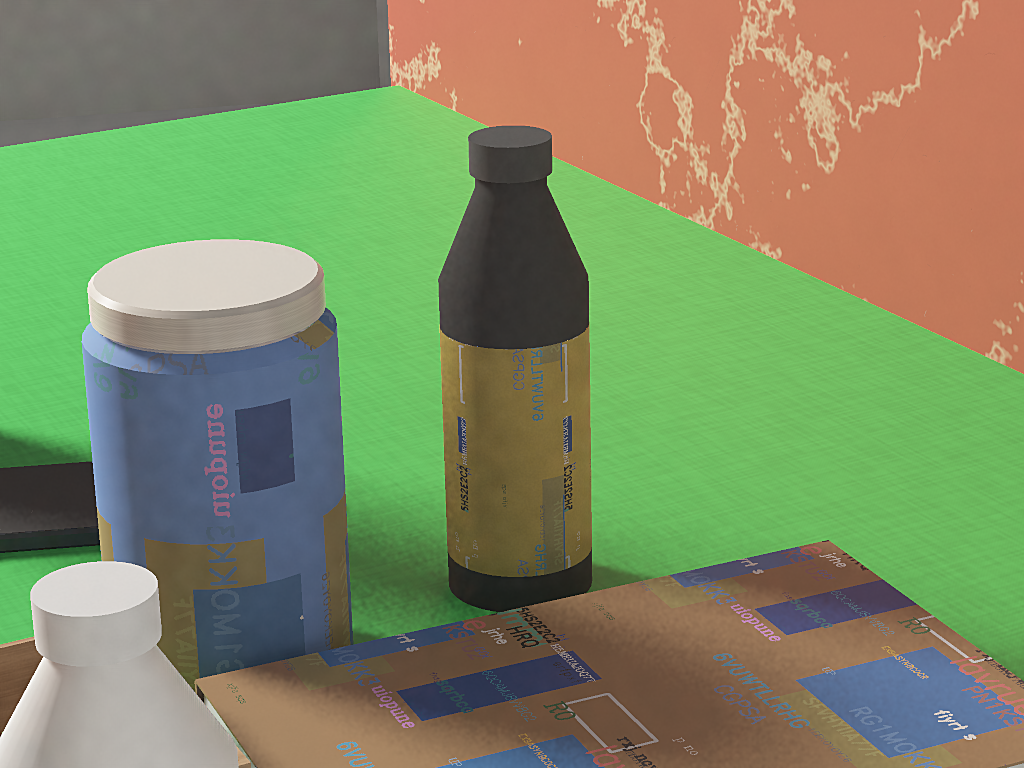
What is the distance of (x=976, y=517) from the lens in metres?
0.991

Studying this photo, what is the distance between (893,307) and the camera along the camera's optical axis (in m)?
1.217

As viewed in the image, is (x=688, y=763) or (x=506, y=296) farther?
(x=506, y=296)

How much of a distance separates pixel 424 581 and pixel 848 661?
7.67 inches

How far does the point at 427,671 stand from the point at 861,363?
40.2 cm

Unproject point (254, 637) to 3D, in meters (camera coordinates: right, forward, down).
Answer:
(-0.087, 0.835, 0.086)

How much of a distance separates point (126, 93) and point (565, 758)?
1590mm

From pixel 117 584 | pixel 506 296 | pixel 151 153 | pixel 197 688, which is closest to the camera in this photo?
pixel 117 584

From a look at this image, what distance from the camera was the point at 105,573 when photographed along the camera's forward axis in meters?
0.593

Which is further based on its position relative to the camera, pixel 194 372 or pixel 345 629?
pixel 345 629

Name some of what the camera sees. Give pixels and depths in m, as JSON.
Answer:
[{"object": "bottle", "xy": [515, 384], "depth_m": 0.887}]

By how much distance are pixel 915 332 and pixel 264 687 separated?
1.602 ft

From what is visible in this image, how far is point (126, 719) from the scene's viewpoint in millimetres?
580

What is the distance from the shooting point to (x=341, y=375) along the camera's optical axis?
1.156 m

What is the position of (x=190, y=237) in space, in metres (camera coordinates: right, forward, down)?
(-0.177, 1.360, -0.081)

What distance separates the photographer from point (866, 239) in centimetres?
122.6

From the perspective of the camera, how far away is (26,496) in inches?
39.77

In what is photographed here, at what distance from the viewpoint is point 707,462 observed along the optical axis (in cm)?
104.9
